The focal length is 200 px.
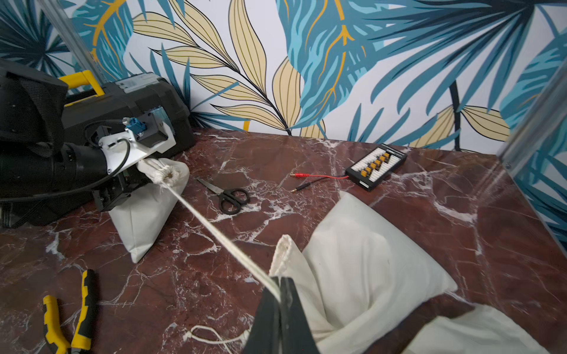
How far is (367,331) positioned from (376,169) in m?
0.316

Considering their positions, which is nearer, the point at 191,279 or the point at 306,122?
the point at 191,279

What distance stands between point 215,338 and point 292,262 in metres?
0.156

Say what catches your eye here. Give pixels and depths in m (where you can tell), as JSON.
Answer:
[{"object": "white drawstring", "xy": [214, 233]}, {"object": "soil bag", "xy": [147, 211], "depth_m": 0.363}, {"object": "loose cord", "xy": [214, 335]}]

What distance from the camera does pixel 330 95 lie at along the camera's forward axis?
52.5cm

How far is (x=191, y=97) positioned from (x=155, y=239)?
0.443 meters

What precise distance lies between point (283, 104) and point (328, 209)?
318 millimetres

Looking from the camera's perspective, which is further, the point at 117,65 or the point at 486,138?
the point at 117,65

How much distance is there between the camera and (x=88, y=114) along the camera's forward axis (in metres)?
0.436

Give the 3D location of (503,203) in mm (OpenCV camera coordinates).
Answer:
(431, 54, 381)

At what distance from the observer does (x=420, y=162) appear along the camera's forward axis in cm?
48.0

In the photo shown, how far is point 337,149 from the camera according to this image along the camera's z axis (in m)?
0.548

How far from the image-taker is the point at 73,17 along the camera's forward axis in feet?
1.942

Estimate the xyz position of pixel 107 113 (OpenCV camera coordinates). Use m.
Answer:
(-0.390, -0.128, 0.452)

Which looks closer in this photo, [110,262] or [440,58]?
[110,262]

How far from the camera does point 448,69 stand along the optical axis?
0.424 metres

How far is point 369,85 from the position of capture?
48.7cm

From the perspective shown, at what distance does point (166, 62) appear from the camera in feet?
1.961
